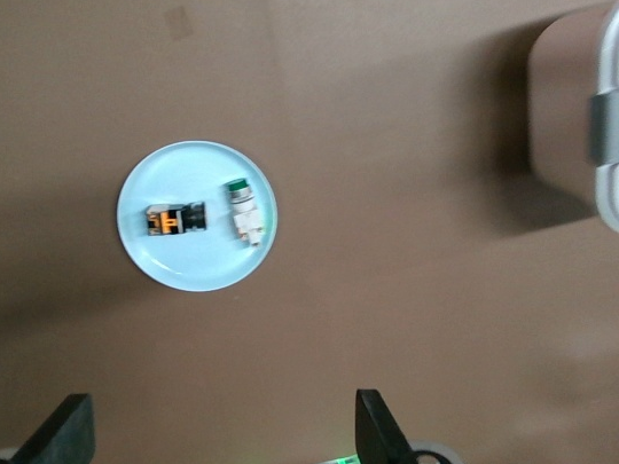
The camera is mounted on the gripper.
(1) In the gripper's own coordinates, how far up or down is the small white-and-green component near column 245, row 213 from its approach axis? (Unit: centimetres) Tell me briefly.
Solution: Looks like 5.4 centimetres up.
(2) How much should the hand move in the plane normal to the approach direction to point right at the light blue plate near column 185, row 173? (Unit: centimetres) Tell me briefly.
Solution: Move the gripper 7.3 centimetres left and 10.0 centimetres up.
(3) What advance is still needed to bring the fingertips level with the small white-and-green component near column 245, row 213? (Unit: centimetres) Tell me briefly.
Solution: Something like 35.1 centimetres.
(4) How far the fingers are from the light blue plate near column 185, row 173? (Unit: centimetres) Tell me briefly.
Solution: approx 38.7 centimetres
